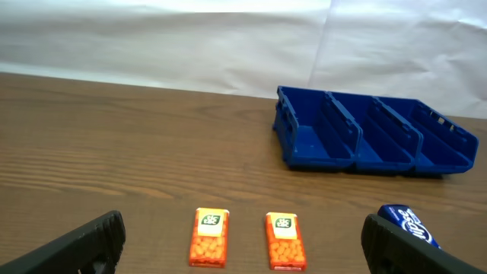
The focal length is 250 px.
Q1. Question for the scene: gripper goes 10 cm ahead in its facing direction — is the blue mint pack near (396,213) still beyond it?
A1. Yes.

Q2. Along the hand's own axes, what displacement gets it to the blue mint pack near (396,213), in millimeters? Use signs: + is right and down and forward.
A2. (187, 146, 172)

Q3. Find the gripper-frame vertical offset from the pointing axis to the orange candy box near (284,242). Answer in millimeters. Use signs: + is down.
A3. 147

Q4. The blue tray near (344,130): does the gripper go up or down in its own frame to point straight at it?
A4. down

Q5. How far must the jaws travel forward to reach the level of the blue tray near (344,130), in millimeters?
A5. 295

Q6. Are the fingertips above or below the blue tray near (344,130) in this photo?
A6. Below.

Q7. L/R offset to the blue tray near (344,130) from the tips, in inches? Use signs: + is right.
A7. 5.9

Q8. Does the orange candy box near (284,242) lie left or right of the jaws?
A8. right

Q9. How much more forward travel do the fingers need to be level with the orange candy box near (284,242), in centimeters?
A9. 12.0

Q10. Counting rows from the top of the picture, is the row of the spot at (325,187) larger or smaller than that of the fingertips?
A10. Smaller.

